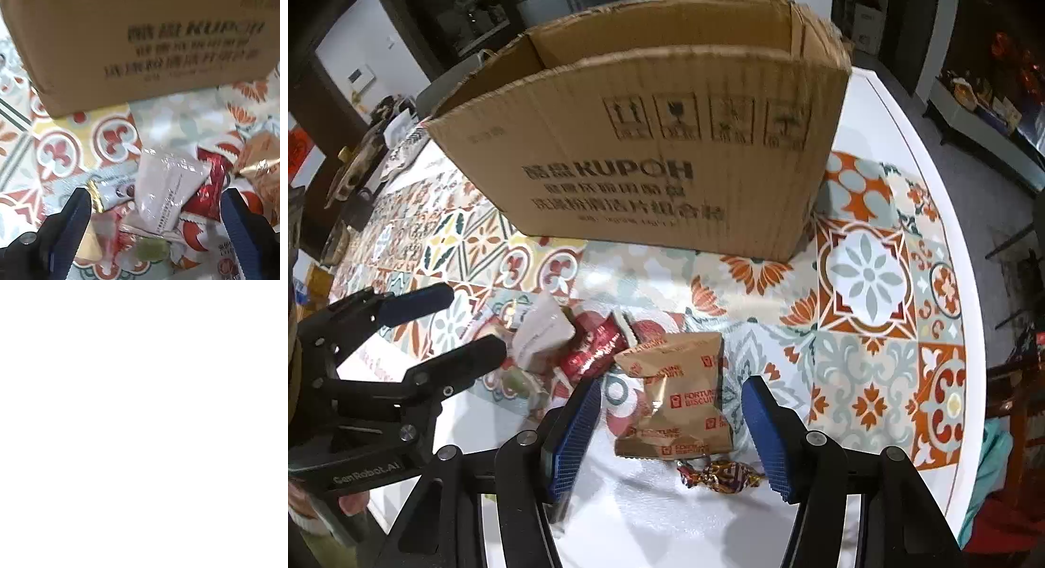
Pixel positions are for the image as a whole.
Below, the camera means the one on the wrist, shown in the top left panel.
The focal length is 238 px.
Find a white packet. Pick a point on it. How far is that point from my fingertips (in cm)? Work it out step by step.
Where the fingertips would meet: at (155, 193), depth ≈ 13.1 cm
White packet: at (167, 189), depth ≈ 15.7 cm
Forward = object depth - fingertip depth = 15.7 - 13.1 = 2.6 cm
Right of the fingertips ≈ 0.8 cm
Down from the fingertips ≈ 0.5 cm
Distance = sqrt(forward^2 + right^2 + down^2) = sqrt(2.6^2 + 0.8^2 + 0.5^2) = 2.8 cm
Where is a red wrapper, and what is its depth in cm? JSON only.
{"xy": [211, 182], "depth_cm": 17.2}
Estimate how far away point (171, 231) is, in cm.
16.1
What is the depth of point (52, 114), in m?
0.186
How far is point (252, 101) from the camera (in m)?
0.233
